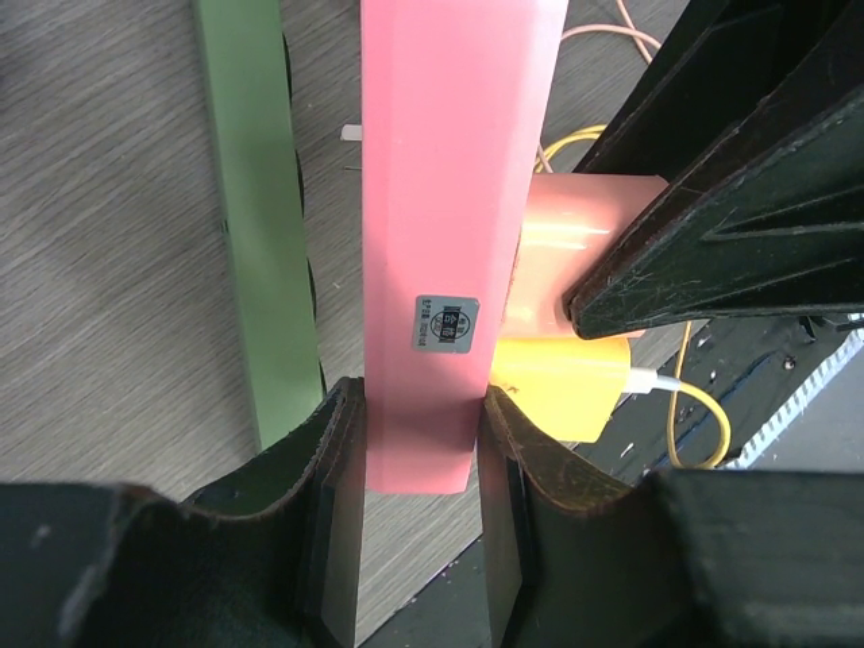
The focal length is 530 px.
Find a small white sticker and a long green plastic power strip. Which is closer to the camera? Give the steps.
Small white sticker: pixel (446, 320), depth ~ 11.3 cm
Long green plastic power strip: pixel (238, 33), depth ~ 19.0 cm
Comparison: 11.3 < 19.0
Answer: small white sticker
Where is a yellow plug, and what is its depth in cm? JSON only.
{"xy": [564, 381], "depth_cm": 14.9}
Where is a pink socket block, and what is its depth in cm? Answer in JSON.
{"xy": [456, 70], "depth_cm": 8.1}
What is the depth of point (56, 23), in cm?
20.5
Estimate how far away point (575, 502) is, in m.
0.067
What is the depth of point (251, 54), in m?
0.193
